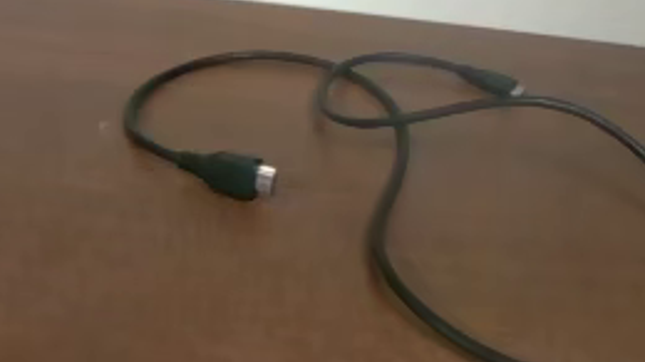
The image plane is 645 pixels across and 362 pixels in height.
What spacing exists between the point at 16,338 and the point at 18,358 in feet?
0.036

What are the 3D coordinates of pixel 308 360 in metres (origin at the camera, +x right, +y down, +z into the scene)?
(-0.004, 0.071, 0.329)

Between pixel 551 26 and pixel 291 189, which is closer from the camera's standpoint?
pixel 291 189

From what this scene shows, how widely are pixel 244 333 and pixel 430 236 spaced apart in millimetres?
106

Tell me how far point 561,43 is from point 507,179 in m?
0.204

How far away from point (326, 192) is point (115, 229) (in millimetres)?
102

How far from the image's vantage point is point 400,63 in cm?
55.5

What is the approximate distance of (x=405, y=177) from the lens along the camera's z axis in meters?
0.439

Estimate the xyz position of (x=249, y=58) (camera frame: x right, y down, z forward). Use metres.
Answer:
(-0.046, -0.082, 0.546)

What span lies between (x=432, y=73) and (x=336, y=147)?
0.397 feet

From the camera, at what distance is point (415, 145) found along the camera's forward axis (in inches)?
18.38

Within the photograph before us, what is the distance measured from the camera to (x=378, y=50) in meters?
0.569

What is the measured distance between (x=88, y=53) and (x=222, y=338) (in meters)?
0.268

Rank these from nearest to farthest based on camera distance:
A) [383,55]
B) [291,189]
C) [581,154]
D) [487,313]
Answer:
[487,313], [291,189], [581,154], [383,55]

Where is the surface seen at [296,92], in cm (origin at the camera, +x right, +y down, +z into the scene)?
(-1.4, -5.5, 51.0)

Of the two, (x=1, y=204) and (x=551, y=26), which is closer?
(x=1, y=204)

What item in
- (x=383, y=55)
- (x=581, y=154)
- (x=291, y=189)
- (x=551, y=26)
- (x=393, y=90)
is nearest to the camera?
(x=291, y=189)

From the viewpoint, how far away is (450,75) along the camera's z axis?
0.543 m

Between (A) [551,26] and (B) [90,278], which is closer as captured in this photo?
(B) [90,278]

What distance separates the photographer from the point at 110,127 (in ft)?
1.529

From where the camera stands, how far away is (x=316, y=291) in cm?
36.2

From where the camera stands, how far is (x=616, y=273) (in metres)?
0.376

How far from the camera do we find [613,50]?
594 millimetres
